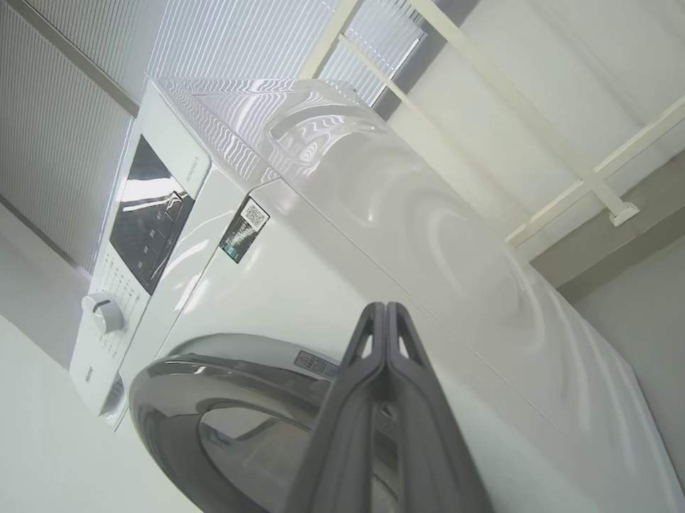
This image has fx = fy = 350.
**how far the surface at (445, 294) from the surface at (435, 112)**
36.9 in

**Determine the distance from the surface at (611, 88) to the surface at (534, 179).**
11.8 in

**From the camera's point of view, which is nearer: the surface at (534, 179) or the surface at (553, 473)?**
the surface at (553, 473)

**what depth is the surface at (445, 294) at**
14.0 in

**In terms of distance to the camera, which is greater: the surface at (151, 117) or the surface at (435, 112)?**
the surface at (435, 112)

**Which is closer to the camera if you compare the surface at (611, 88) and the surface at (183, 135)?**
the surface at (183, 135)

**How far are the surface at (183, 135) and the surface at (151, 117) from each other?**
1.9 in

